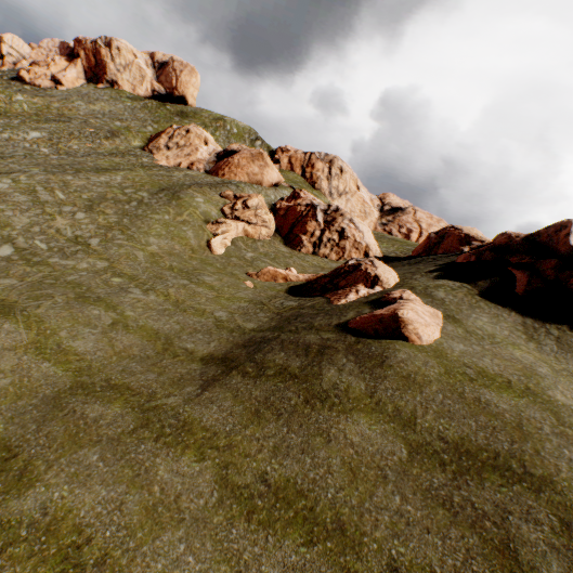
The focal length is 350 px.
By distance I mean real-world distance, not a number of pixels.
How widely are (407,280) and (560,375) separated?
8.38m

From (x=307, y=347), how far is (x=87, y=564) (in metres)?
8.30

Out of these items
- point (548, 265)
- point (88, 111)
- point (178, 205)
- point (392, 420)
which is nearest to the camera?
point (392, 420)

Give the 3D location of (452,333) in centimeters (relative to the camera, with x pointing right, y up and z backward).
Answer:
(641, -179, -1361)

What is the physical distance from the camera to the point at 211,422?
30.6 ft

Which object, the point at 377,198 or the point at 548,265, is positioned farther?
the point at 377,198

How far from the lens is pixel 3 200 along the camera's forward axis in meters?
23.6

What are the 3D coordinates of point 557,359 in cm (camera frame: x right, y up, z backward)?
(1038, -277, -1358)

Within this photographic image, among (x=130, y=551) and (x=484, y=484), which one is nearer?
(x=130, y=551)

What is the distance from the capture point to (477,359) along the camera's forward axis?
1217 centimetres

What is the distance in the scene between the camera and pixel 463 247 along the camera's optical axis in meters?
27.7

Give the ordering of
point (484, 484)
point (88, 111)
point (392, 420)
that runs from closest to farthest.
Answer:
point (484, 484)
point (392, 420)
point (88, 111)

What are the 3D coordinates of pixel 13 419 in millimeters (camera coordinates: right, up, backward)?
(-7148, -3481, -8941)

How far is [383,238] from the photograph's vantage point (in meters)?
51.0

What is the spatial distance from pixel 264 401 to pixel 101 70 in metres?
87.7

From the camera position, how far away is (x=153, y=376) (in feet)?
37.4

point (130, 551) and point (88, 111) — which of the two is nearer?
point (130, 551)

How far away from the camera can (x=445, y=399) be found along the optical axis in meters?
10.2

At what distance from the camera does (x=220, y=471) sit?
26.6 feet

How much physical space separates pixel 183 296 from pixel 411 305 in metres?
11.5

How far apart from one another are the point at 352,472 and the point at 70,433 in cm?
700

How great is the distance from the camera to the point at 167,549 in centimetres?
654

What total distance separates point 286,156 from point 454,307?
190 ft
